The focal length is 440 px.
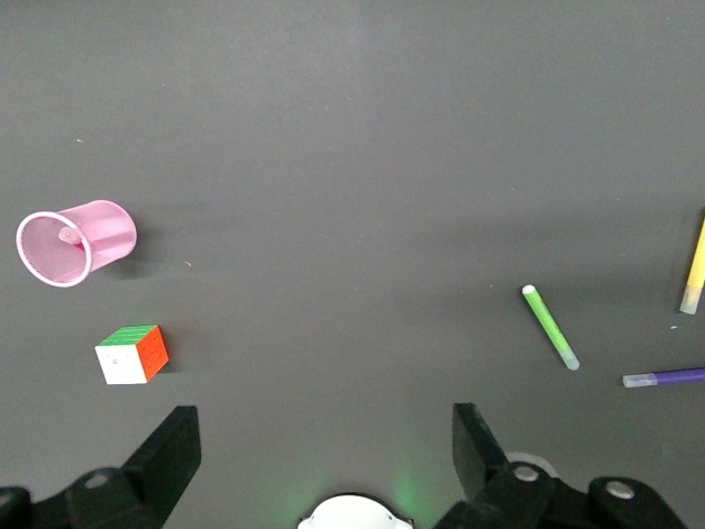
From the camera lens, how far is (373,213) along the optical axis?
0.54 meters

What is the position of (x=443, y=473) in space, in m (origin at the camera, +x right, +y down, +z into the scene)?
(0.139, 0.317, 0.655)

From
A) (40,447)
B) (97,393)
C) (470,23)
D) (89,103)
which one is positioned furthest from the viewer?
(40,447)

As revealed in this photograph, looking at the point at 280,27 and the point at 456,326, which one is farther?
the point at 456,326

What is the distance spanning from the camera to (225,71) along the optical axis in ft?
1.65

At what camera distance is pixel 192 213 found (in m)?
0.57

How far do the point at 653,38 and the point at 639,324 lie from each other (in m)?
0.33

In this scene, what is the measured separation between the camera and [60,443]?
730mm

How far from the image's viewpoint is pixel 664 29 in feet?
1.44

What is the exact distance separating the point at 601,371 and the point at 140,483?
1.976ft

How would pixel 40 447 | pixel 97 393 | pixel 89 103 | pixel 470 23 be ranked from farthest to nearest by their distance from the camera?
1. pixel 40 447
2. pixel 97 393
3. pixel 89 103
4. pixel 470 23

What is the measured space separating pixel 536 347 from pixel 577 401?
0.340 ft

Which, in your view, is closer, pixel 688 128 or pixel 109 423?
pixel 688 128

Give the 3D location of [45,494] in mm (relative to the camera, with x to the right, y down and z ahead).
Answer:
(-551, 413, 776)

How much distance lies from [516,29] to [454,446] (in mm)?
457

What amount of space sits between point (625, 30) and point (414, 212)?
0.935 ft

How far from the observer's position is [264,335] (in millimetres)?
614

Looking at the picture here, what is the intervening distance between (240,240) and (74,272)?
20.4cm

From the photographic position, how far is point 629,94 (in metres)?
0.46

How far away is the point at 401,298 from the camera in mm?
570

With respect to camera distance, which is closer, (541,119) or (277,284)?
(541,119)

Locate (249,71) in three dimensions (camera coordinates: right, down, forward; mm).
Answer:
(-118, -222, 500)

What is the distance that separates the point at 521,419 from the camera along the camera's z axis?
60.8 centimetres
